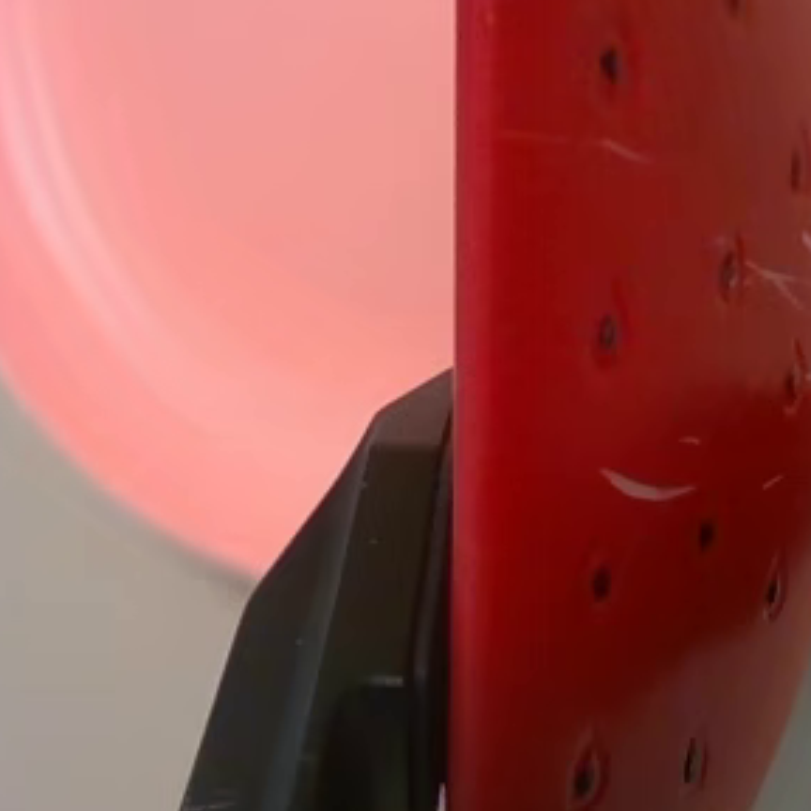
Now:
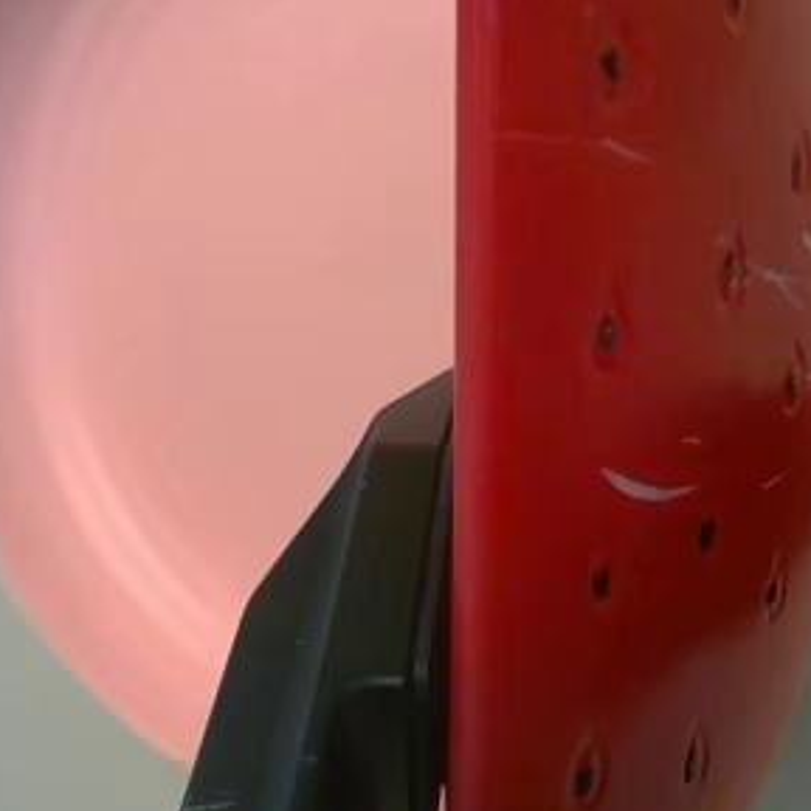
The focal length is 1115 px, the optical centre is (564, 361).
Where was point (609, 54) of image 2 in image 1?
on the gripper
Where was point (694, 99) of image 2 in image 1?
on the gripper
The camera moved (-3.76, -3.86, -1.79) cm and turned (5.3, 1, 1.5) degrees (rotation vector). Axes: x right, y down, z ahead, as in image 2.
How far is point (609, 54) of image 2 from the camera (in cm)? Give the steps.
Match in image 1: it moves with the camera, so can't triangulate
Depth by eye ≈ 7.5 cm
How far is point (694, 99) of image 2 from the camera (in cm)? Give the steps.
Match in image 1: it moves with the camera, so can't triangulate
Depth by eye ≈ 8.3 cm
